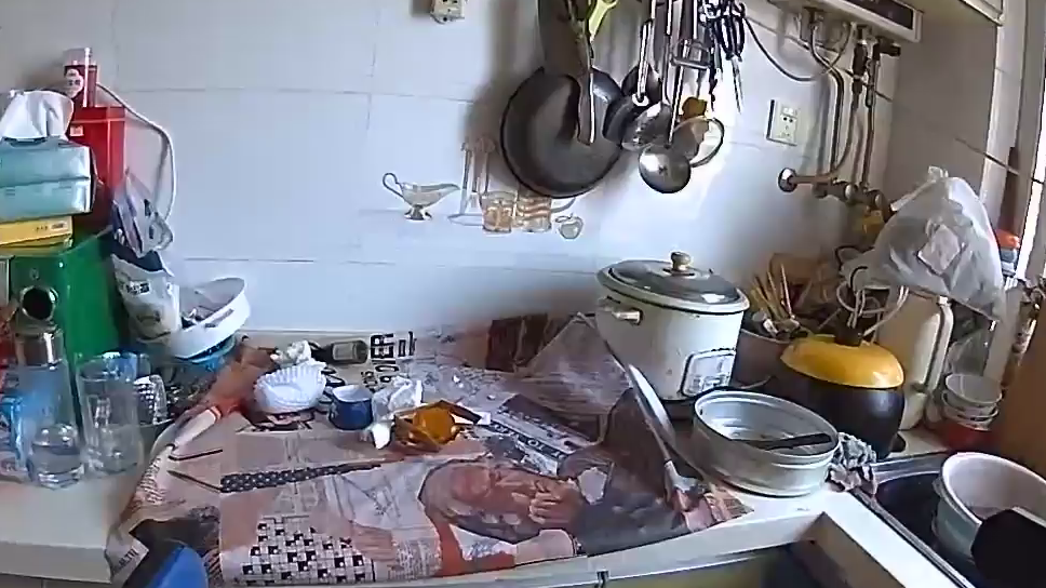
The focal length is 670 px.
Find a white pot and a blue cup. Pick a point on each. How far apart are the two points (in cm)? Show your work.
White pot: pixel (671, 319), depth ≈ 93.5 cm
Blue cup: pixel (352, 401), depth ≈ 87.7 cm
Gap in the image plane ≈ 46.0 cm
Depth gap = 93.5 - 87.7 = 5.8 cm
Total distance = √(gap in the image plane² + depth gap²) = √(46.0² + 5.8²) = 46.4 cm
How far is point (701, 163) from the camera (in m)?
1.098
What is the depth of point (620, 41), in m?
1.029
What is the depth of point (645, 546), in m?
0.717
